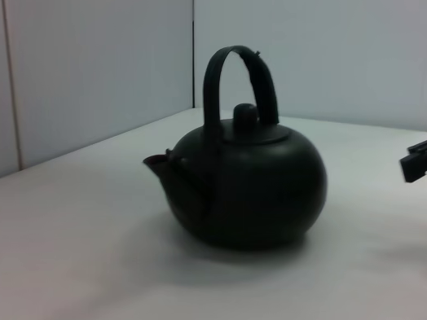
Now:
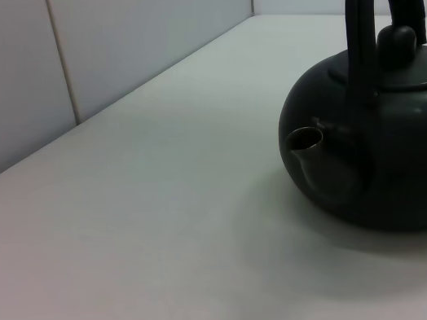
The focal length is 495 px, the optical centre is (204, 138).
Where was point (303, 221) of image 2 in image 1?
[175, 243]
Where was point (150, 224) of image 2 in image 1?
[57, 238]
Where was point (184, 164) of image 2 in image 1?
[98, 203]
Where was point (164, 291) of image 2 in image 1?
[54, 278]
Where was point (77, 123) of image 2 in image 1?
[19, 169]
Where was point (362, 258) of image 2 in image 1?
[208, 266]
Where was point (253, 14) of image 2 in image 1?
[193, 106]
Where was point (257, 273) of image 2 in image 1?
[128, 271]
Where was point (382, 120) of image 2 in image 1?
[224, 161]
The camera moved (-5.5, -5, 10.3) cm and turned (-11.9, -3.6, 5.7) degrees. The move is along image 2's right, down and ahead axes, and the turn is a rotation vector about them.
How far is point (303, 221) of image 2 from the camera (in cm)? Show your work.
In image 1: (175, 243)
Lens distortion: small
Without the rotation = (175, 243) rotated by (11.9, 3.6, -5.7) degrees = (212, 139)
Disparity in x = 212 - 303 = -91 px
Pixels from centre = 212 - 204 = 8 px
Depth = (focal length × move right - pixels from centre × move ahead) / disparity = (495 × (-5.5) - 8 × 10.3) / (-91) = (-2722.5 - 82.4) / (-91) = -2804.9 / (-91) = 30.8 cm
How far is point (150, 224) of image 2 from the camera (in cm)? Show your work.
In image 1: (57, 238)
Lens distortion: small
Without the rotation = (57, 238) rotated by (11.9, 3.6, -5.7) degrees = (98, 145)
Disparity in y = 145 - 224 = -79 px
Pixels from centre = 145 - 138 = 7 px
Depth = (focal length × move down - pixels from centre × move ahead) / disparity = (495 × (-5) - 7 × 10.3) / (-79) = (-2475 - 72.1) / (-79) = -2547.1 / (-79) = 32.2 cm
